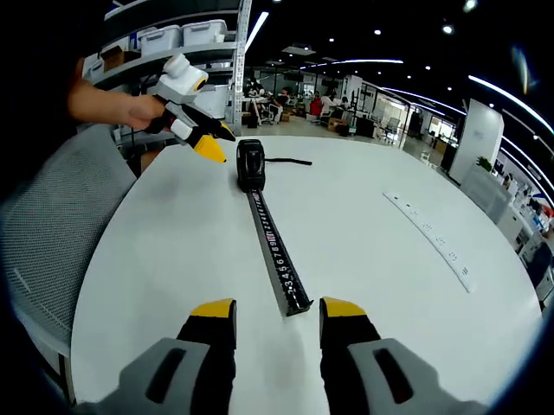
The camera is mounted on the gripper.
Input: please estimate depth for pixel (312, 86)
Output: The distance between the camera and pixel (312, 86) comes out to 4.993 metres.
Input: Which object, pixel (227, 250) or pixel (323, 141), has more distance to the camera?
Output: Between pixel (227, 250) and pixel (323, 141), the greater distance from the camera belongs to pixel (323, 141).
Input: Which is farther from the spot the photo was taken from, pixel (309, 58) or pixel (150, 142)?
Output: In terms of distance to the camera, between pixel (309, 58) and pixel (150, 142) the larger belongs to pixel (309, 58).
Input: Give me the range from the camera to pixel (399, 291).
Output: Pixel (399, 291) appears at a camera distance of 0.182 metres.
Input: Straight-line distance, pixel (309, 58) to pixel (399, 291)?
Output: Taking depth into account, pixel (309, 58) and pixel (399, 291) are 6.674 metres apart.
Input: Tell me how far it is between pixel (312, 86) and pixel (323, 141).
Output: Going straight from pixel (312, 86) to pixel (323, 141) covers 5.976 metres.
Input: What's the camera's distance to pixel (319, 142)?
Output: In camera coordinates, pixel (319, 142) has a depth of 0.658 metres.
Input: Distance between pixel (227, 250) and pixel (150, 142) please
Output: The real-world distance between pixel (227, 250) and pixel (150, 142) is approximately 1.144 metres.
